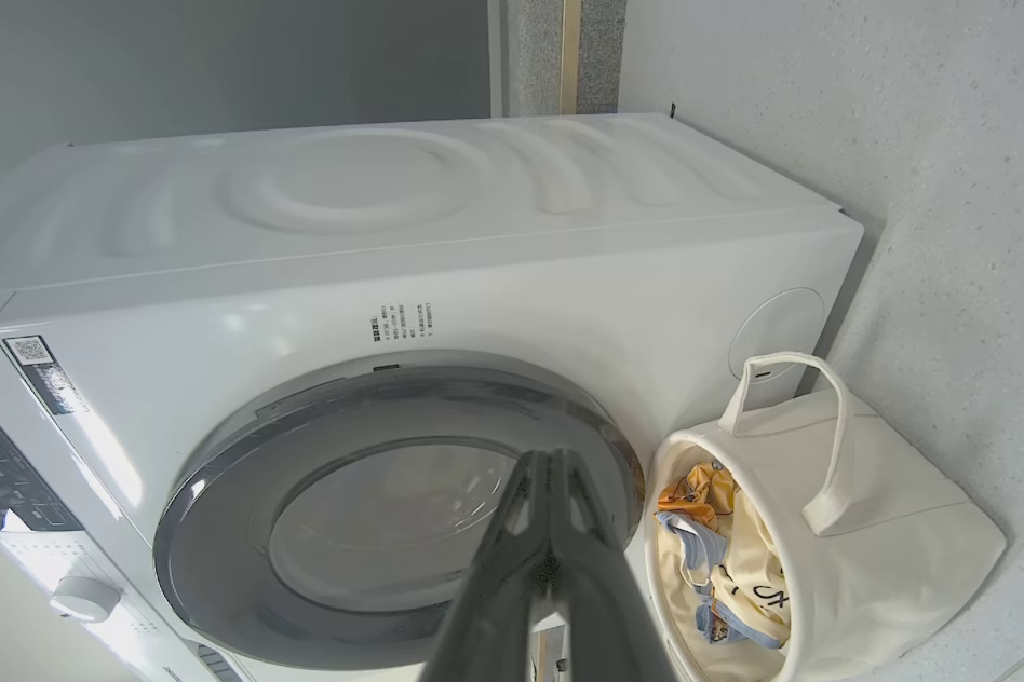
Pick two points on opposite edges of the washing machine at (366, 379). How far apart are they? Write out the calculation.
True span ≈ 65.3 cm
Opposite edges: (348, 127), (387, 667)
Span in pixels = √((387 − 348)² + (667 − 127)²) = 541 px
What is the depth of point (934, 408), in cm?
49.3
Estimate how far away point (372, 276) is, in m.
0.396
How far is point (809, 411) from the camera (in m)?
0.517
